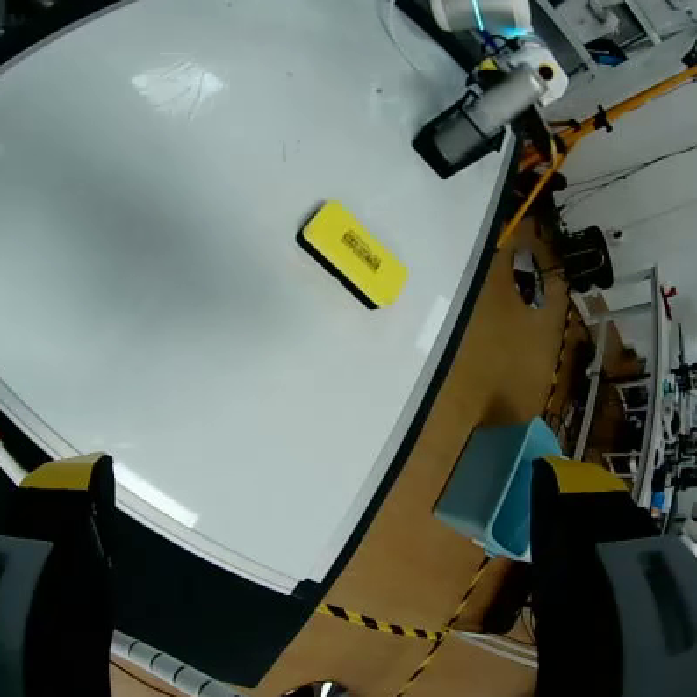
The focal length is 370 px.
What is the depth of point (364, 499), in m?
0.321
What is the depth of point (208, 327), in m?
0.287
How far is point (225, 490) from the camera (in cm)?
26.2
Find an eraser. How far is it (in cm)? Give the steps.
Location: (353, 253)
Endpoints: (311, 213), (396, 299)
Apparent size = √((396 - 311)² + (299 - 213)²) = 121 px
Physical size ≈ 11.5 cm
Distance = focal length × physical size / apparent size = 370 × 11.5 / 121 = 35.2 cm
